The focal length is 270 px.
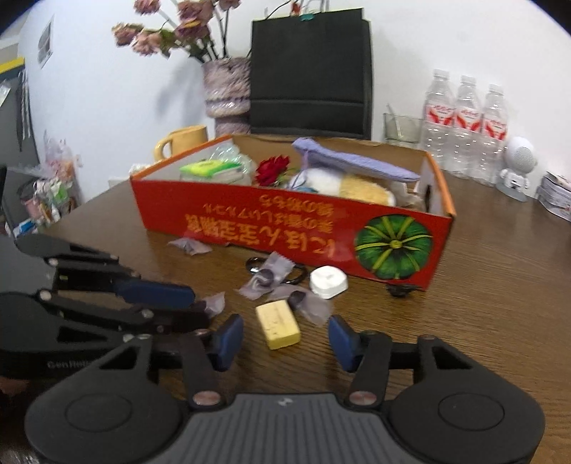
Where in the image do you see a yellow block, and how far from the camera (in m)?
(278, 323), 0.169 m

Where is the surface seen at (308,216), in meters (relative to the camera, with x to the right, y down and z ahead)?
(0.016, -0.031, 0.202)

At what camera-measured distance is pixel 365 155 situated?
36.4cm

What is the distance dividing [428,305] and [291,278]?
0.116m

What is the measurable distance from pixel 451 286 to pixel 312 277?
0.424 ft

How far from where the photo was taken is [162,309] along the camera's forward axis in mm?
150

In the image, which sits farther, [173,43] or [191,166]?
[173,43]

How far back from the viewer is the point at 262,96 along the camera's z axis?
0.494 meters

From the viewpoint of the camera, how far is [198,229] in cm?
26.3

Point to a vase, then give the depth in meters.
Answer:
(227, 89), 0.507 meters

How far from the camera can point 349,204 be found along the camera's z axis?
0.181m

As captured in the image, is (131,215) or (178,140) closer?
(131,215)

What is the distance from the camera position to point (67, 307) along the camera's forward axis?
0.327 feet

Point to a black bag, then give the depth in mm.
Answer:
(311, 71), 425 mm

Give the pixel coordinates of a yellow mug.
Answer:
[186,141]

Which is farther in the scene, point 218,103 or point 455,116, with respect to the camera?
point 218,103

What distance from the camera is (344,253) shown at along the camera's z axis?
8.23 inches

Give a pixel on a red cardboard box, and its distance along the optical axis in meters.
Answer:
(286, 221), 0.213 meters

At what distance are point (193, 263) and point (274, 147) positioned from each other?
0.859 ft

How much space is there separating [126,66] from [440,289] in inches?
46.94

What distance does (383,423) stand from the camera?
0.154 feet

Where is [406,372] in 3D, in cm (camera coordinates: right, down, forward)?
(7.6, 7.2, 14.5)
